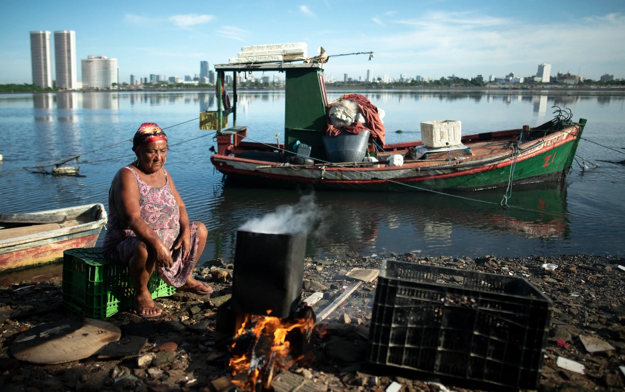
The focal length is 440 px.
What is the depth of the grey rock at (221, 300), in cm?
415.6
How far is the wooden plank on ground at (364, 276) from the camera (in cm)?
513.7
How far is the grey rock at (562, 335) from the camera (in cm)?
345.1
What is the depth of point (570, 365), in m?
3.041
